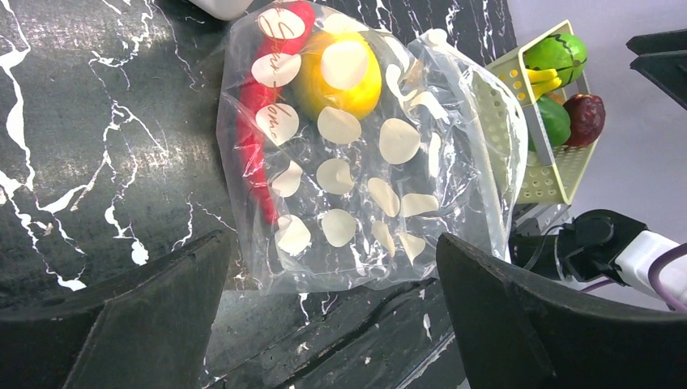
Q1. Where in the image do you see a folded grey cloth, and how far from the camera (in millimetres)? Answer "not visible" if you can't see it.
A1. not visible

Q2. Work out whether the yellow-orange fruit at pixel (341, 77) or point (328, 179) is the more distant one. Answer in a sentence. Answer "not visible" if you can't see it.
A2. Point (328, 179) is the more distant one.

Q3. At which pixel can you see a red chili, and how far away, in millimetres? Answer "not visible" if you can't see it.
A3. (255, 121), 213 millimetres

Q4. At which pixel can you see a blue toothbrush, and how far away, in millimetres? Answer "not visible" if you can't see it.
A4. not visible

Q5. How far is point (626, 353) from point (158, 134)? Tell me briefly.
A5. approx 232 millimetres

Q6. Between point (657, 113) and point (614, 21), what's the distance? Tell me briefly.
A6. Looks like 169 millimetres.

